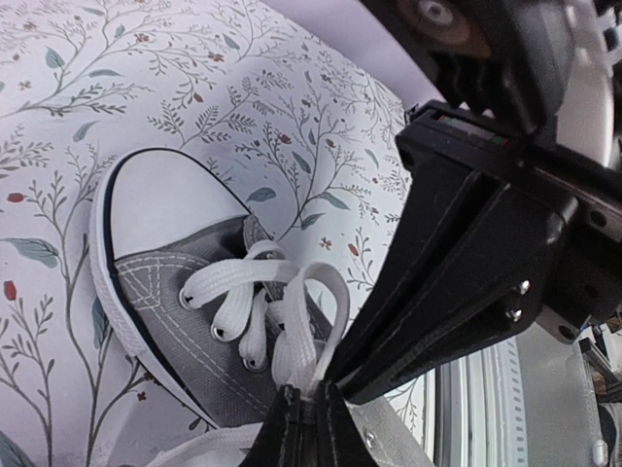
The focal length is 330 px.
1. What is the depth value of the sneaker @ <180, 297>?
4.2 inches
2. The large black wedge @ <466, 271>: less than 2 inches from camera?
no
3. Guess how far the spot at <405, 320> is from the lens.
3.4 inches
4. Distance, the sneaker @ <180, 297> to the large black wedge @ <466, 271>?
3.6 inches
